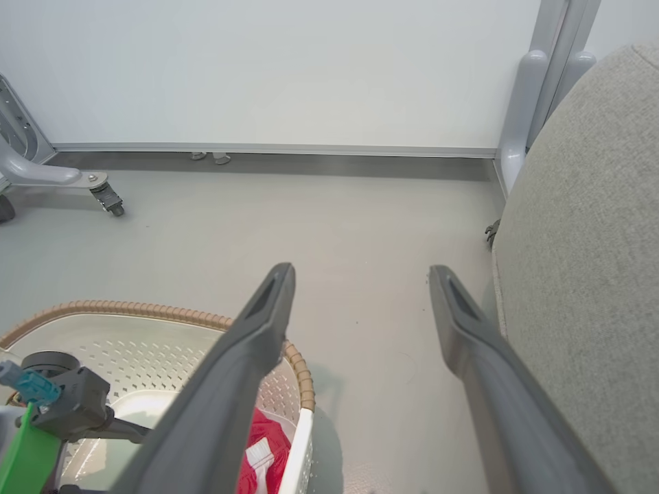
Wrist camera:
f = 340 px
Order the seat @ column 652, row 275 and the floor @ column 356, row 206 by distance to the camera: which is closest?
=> seat
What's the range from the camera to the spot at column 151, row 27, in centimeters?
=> 53.6
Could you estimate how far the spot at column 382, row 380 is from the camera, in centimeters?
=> 38.9
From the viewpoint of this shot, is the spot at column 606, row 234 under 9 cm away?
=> No
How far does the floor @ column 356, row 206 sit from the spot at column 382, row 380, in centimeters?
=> 32.2
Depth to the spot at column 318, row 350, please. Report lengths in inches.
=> 16.7
